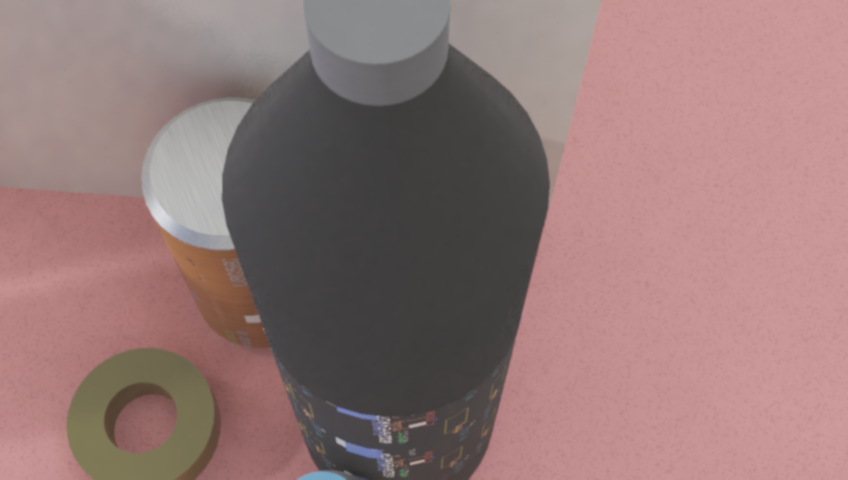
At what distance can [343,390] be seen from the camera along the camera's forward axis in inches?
13.11

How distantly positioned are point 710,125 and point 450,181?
13.75 inches

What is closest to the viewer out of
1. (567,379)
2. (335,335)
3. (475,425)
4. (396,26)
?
(396,26)

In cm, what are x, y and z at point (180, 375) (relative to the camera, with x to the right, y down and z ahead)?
(-10.9, 6.0, 49.8)

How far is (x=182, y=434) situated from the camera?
487 millimetres

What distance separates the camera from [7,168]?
538 millimetres

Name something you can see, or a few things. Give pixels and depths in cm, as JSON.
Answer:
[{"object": "bottle", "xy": [388, 237], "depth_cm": 26.2}]

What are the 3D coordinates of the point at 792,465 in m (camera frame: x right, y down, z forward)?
(0.166, 0.102, 0.502)

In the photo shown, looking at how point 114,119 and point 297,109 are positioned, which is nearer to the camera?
point 297,109

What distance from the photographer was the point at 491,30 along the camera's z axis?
15.88 inches

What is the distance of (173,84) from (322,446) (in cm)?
15.8

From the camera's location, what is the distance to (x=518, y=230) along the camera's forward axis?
283 mm

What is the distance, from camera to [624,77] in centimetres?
58.6

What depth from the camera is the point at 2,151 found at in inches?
20.54

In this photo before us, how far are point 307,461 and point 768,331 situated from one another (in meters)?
0.23

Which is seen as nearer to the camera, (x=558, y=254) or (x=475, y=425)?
(x=475, y=425)

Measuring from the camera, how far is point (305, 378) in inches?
13.51

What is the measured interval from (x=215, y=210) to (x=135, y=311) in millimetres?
135
